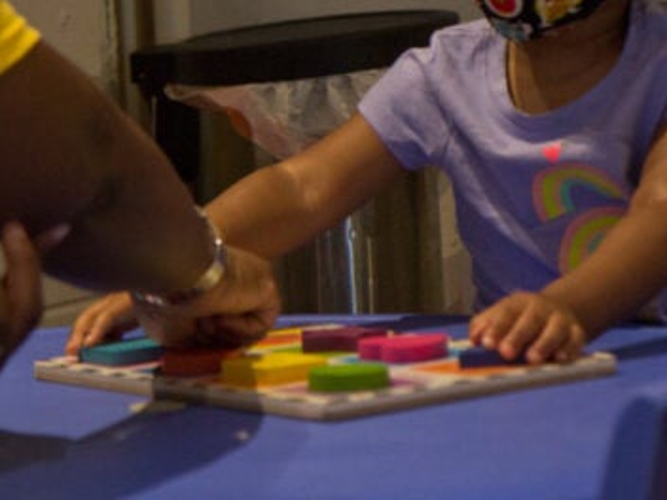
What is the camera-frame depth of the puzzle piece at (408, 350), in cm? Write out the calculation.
Edge pixels: (357, 349), (448, 347)
True size across the view: about 4.8 cm
Apparent size = sqrt((448 - 357)^2 + (349 - 347)^2) = 91 px
Focal length: about 3050 px
Depth = focal length * true size / apparent size = 3050 * 4.8 / 91 = 160.9 cm
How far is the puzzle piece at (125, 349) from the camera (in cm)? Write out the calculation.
Edge pixels: (79, 361), (162, 347)
True size across the view: about 4.6 cm
Apparent size = sqrt((162 - 79)^2 + (361 - 347)^2) = 84 px
Depth = focal length * true size / apparent size = 3050 * 4.6 / 84 = 167.0 cm
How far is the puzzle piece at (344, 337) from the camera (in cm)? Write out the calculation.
Edge pixels: (300, 335), (387, 331)
True size across the view: about 4.7 cm
Apparent size = sqrt((387 - 300)^2 + (335 - 331)^2) = 87 px
Depth = focal length * true size / apparent size = 3050 * 4.7 / 87 = 164.8 cm
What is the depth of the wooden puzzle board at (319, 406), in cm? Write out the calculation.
Edge pixels: (37, 377), (616, 363)
True size across the view: about 29.4 cm
Apparent size = sqrt((616 - 37)^2 + (377 - 363)^2) = 579 px
Depth = focal length * true size / apparent size = 3050 * 29.4 / 579 = 154.9 cm
